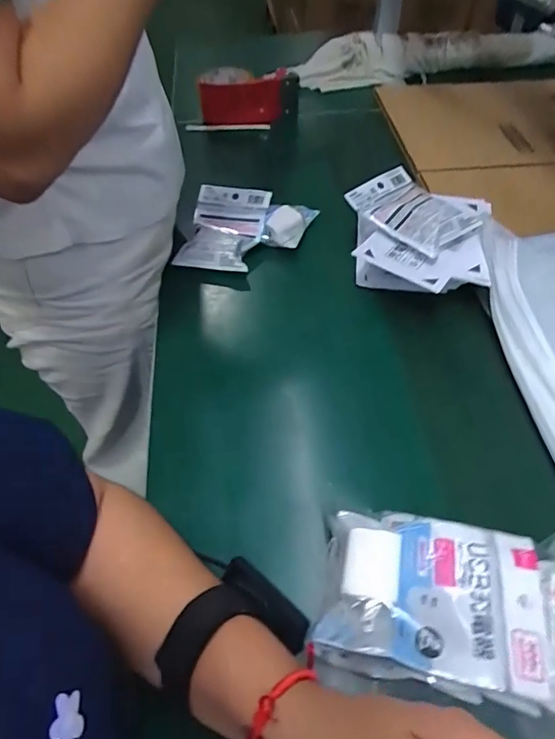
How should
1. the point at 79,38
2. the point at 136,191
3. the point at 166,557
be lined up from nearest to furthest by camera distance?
the point at 79,38, the point at 166,557, the point at 136,191

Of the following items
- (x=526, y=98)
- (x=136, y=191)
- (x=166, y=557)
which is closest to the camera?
(x=166, y=557)

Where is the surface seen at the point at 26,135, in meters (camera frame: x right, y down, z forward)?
(-0.149, -0.139, 0.281)

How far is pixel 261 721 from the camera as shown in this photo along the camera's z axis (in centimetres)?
22.7

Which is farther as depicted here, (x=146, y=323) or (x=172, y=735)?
(x=146, y=323)

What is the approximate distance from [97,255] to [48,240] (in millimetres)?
48

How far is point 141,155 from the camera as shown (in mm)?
461

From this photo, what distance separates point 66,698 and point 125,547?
0.10m

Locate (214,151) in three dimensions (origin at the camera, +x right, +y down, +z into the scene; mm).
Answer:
(-109, -377, 821)

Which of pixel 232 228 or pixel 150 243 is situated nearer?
pixel 150 243

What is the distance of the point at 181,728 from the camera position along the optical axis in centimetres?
27.6

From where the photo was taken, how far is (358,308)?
0.57 meters

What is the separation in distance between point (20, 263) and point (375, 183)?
39.8 cm

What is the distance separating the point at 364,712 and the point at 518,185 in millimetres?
759

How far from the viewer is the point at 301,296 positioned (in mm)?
585

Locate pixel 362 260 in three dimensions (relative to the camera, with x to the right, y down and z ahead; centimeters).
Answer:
(9.7, -12.6, 54.6)

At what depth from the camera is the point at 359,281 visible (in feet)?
1.87

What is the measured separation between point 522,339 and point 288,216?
314 millimetres

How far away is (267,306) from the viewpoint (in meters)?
0.58

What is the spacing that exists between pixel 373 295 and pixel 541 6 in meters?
1.05

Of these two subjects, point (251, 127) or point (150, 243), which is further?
point (251, 127)

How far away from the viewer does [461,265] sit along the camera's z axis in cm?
51.5

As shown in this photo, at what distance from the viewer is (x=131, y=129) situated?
45.2 cm
